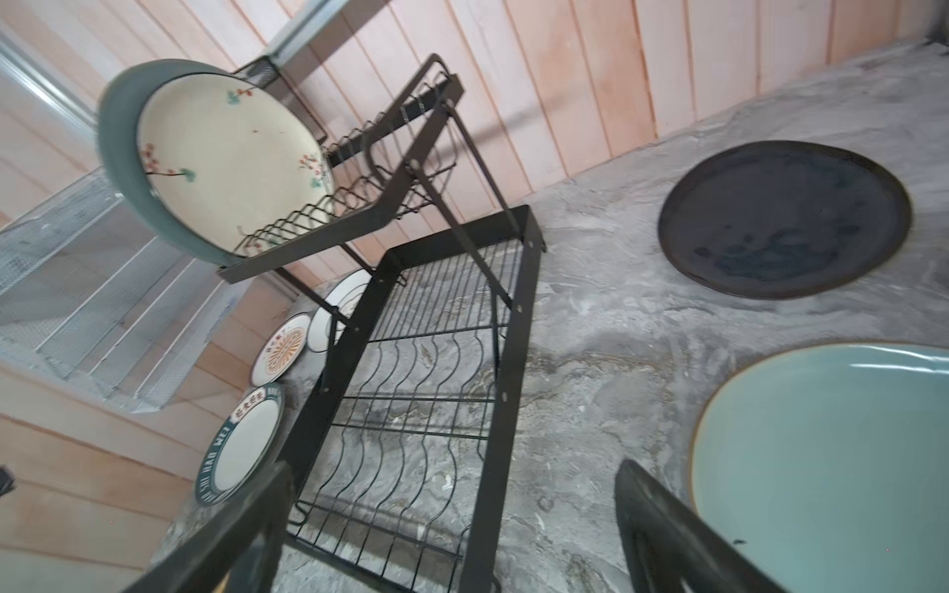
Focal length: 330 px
Operator: Which way should the camera turn, left or right, for the black plate seen at (786, 217) to still be visible after whatever is at the centre of the current view has left the frame?
Robot: Right
Operator: If the robot grabbed at the view's centre and missed the black plate seen at (786, 217), which way should the next attempt move, left or right?
Robot: Right
Operator: Is a right pan the correct fix for the cream plate seen at (232, 157) being off-centre?
Robot: No
